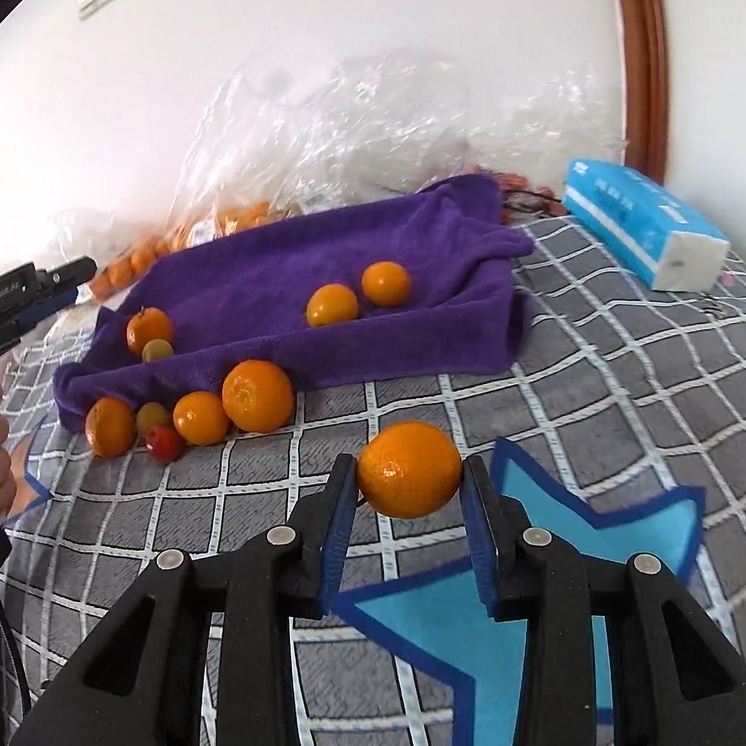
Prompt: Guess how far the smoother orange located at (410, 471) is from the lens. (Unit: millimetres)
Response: 108 millimetres

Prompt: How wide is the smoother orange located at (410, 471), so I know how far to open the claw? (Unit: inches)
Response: 1.3 inches

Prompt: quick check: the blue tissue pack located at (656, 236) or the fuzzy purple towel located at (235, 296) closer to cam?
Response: The blue tissue pack

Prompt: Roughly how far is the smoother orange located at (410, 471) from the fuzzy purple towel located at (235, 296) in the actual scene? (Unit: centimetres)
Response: 27.0 centimetres

